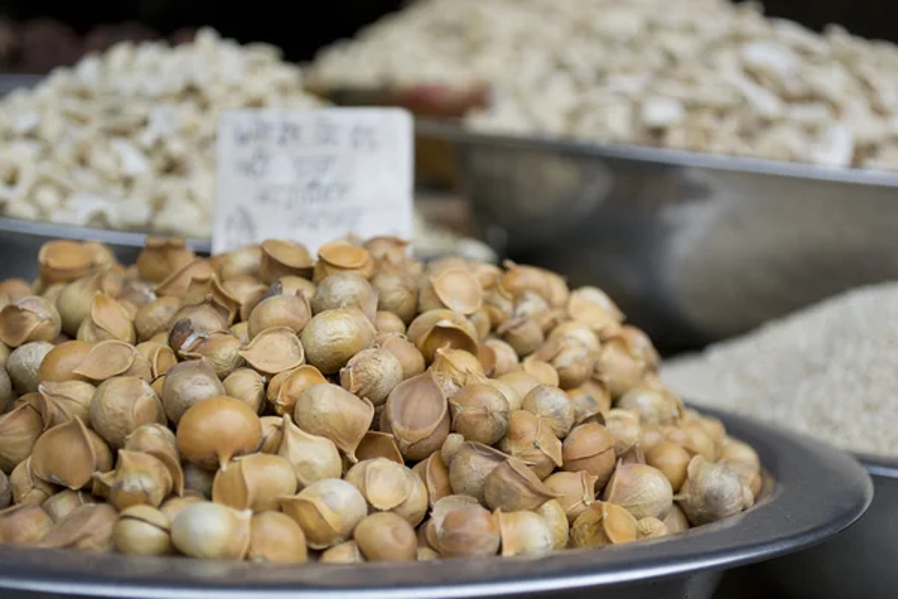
Compute the depth of the garlic clove located at [416, 417] in camera coordinates. (Unit: centimeters) No need to be exact. 61
Please give distance of the garlic clove located at [416, 417] from the white paper price tag located at [313, 175]. (Unit: centimeters) No need to be exact. 27
Of the white paper price tag and the spot at [118, 429], is the latter farther from the camera? no
Estimate, in the real 3D scene, the distance from the spot at [557, 367] to the spot at [590, 273]. (Unit: centimeters) No need to be exact. 41
how far the spot at [532, 414] from the spot at [118, 429]
(Unit: centimeters) No need to be exact. 14
what depth is the spot at [557, 367] at
(Unit: centimeters) No need to be exact. 68
How far is the spot at [590, 273] from me, looking through this camera? (Unit: centimeters) No need to be exact. 109
I want to know how far the spot at [532, 414] is from the camera. (Unit: centimeters) No need to be exact. 63
